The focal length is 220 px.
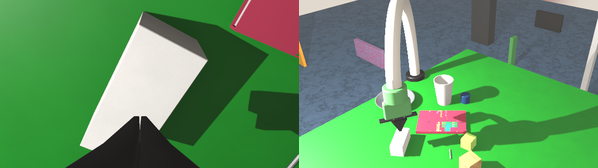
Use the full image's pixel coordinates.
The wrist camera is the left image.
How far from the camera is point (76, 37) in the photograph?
0.158m

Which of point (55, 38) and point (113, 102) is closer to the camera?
point (113, 102)

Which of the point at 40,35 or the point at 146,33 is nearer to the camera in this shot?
the point at 146,33

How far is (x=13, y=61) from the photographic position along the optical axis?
0.169m

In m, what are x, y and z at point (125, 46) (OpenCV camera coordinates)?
(-0.018, -0.028, 0.160)

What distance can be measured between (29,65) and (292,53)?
0.626ft

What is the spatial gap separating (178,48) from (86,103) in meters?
0.103

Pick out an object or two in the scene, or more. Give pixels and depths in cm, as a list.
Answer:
- block (146, 79): 12.7 cm

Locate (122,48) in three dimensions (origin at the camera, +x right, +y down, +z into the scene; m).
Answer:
(-0.020, -0.026, 0.161)

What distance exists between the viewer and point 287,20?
139mm

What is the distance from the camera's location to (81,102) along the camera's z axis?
18.4 centimetres

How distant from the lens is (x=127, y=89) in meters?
0.131

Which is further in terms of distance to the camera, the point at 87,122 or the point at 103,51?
the point at 87,122

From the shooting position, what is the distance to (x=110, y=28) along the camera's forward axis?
0.506 ft

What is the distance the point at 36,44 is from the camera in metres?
0.161

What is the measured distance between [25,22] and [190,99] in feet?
0.442

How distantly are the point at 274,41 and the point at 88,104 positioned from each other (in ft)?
0.483

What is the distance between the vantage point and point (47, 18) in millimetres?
153
